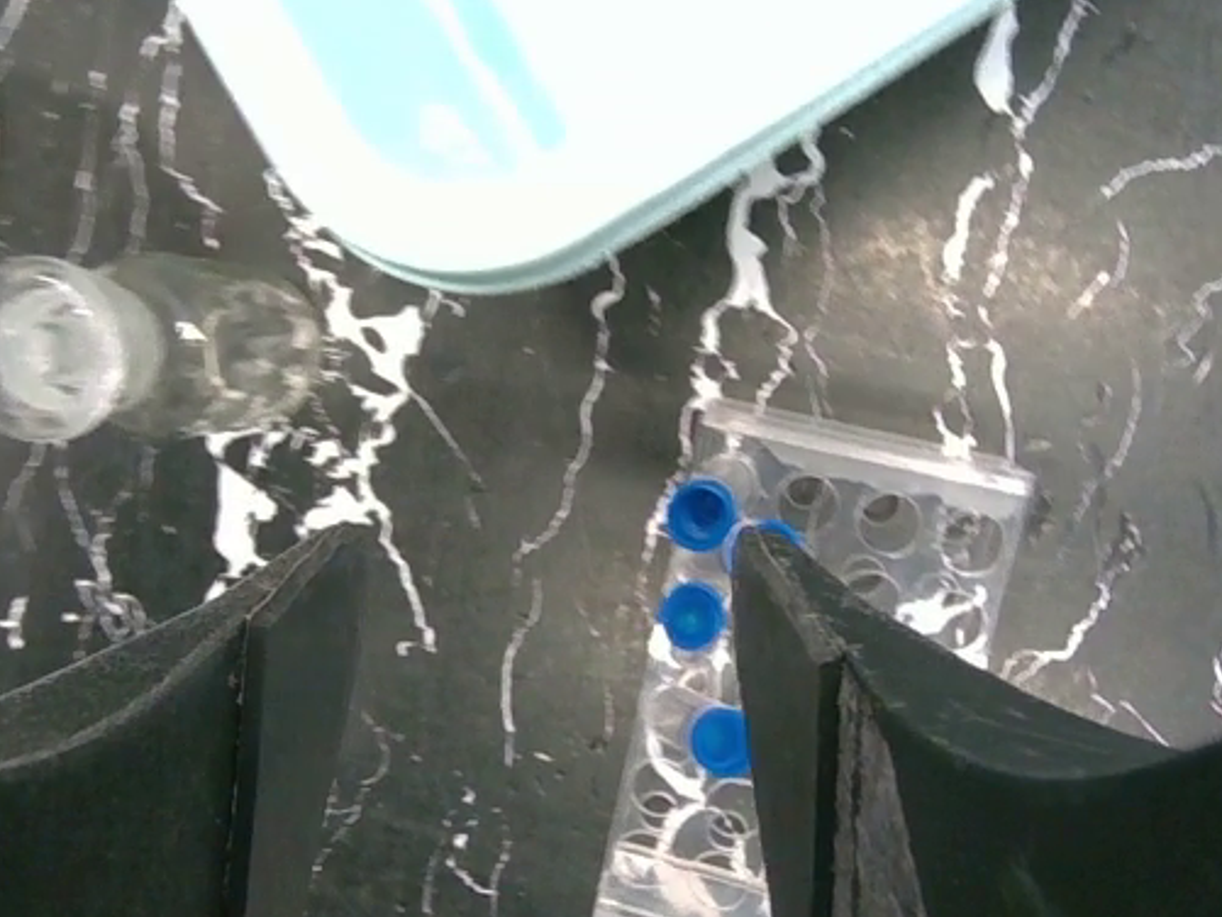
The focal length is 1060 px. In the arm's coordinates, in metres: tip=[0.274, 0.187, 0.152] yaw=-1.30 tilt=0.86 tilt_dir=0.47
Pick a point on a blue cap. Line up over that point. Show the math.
Blue cap: pixel (691, 606)
Going straight down, the gripper lands at: (673, 473)
Error right in the image: about 0.014 m
Error up in the image: about -0.020 m
Image right, in the arm's axes = (cos(yaw), sin(yaw)) = (cos(-1.30), sin(-1.30)) = (0.267, -0.964)
Image up, in the arm's axes = (-sin(yaw), cos(yaw)) = (0.964, 0.267)
Move = error right * image right + error up * image up = 0.014 * (0.267, -0.964) + (-0.020) * (0.964, 0.267) = (-0.016, -0.019) m
Target = tip + move = (0.274, 0.187) + (-0.016, -0.019) = (0.258, 0.168) m
Length of the move = sqrt((-0.016)^2 + (-0.019)^2) = 0.025 m
Lined up before the move (within 0.02 m)? 0.025 >= 0.02, so no
